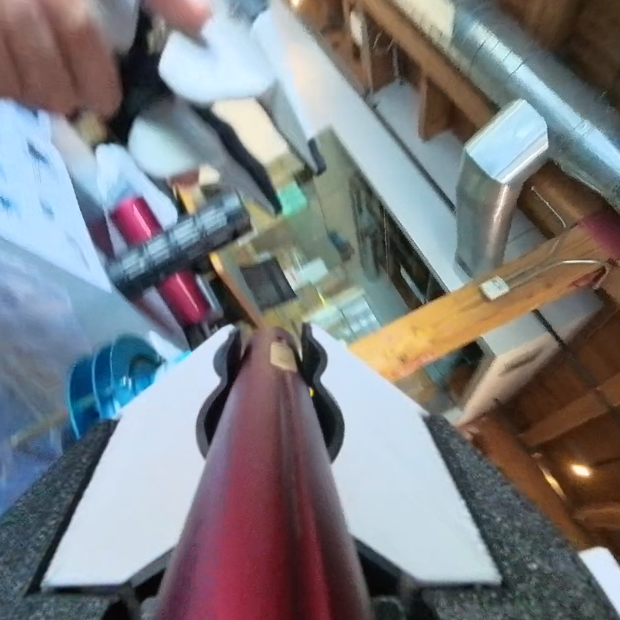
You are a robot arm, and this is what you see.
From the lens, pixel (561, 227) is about 125.3 inches away.
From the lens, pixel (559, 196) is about 121.8 inches away.
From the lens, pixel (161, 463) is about 3.0 inches away.
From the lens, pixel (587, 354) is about 189.3 inches away.
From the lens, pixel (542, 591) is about 2.3 inches away.
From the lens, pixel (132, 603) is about 2.2 inches away.
